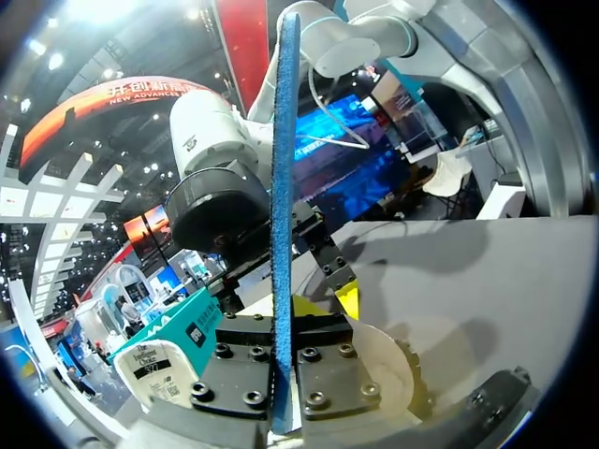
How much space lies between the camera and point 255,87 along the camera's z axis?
449.0cm

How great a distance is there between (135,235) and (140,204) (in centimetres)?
115.4

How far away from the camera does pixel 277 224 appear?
70 mm

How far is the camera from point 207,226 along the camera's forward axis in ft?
0.42

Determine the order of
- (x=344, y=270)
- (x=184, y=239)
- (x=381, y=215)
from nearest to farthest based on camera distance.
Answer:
1. (x=184, y=239)
2. (x=344, y=270)
3. (x=381, y=215)

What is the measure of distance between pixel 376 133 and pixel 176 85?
166.39 inches

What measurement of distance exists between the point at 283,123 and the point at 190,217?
8.4cm

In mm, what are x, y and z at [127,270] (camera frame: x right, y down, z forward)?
(-5009, 1429, 4343)

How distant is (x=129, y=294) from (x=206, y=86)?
6187mm

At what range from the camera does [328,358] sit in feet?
0.20

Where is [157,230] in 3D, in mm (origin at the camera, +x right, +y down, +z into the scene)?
(-4841, 244, 5929)

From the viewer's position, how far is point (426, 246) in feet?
1.00

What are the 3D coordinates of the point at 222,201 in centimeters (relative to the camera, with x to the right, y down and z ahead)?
(-4.4, -1.4, 11.8)

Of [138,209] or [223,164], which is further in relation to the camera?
[138,209]

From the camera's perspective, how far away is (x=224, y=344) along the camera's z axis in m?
0.07

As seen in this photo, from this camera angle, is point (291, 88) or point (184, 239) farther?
point (184, 239)

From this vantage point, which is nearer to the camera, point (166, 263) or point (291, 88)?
point (291, 88)

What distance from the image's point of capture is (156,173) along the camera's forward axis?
543.0cm

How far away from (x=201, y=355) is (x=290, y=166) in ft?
1.55

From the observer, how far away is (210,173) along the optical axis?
122 millimetres

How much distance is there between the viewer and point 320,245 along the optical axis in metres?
0.16

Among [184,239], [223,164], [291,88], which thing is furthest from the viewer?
[223,164]

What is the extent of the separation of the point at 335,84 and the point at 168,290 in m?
8.97
